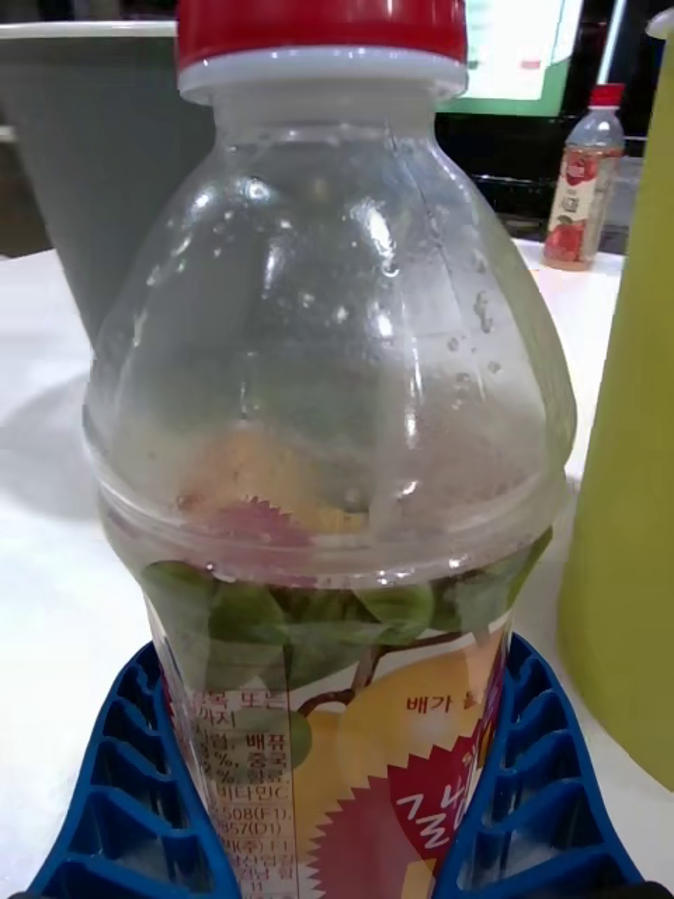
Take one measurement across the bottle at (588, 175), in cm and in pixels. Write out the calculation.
True size ≈ 6.7 cm
Opposite edges: (562, 169), (614, 182)
Size in pixels = √((614 - 562)² + (182 - 169)²) = 54 px
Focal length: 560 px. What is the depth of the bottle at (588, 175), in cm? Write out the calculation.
Distance = focal length × true size / size in pixels = 560 × 6.7 / 54 = 69.5 cm
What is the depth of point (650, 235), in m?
0.153
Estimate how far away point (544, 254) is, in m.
0.805
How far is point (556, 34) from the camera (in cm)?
374.6
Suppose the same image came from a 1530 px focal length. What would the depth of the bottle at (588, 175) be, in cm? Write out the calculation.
Distance = focal length × true size / size in pixels = 1530 × 6.7 / 54 = 189.8 cm
